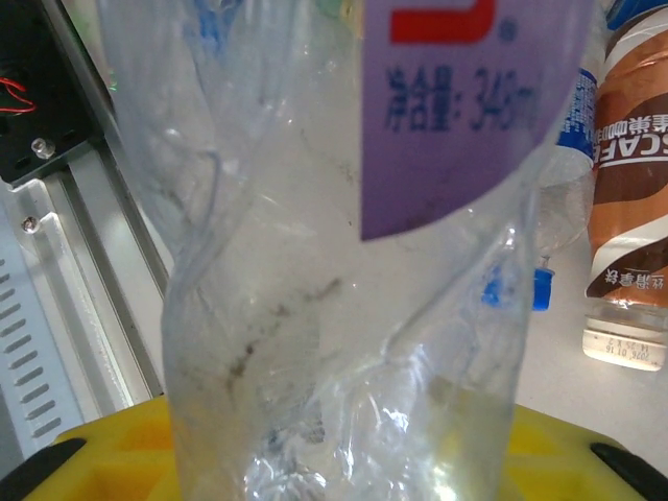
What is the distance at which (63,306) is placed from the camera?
249mm

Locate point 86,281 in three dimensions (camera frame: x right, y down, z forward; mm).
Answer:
(-152, 19, 251)

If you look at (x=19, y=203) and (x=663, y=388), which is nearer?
(x=663, y=388)

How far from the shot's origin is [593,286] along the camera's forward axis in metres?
0.196

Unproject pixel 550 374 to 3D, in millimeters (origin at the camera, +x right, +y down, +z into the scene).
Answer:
(112, 63, 208)

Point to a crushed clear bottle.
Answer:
(314, 314)

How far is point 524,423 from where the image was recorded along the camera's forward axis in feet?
0.232

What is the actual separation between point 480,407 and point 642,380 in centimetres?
18.3

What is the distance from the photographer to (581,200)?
180 millimetres

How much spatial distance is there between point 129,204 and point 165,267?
51 mm

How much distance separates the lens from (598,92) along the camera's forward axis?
19.9 centimetres

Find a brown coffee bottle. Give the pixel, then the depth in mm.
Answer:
[626,209], 183 mm

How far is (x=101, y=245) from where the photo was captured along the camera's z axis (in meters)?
0.256

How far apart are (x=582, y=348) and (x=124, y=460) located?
0.208m

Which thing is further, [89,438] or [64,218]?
[64,218]

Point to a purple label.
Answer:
(470,116)

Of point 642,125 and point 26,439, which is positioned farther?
point 26,439

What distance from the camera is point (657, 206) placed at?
0.577ft

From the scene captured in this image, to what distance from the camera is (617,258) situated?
18.7 centimetres
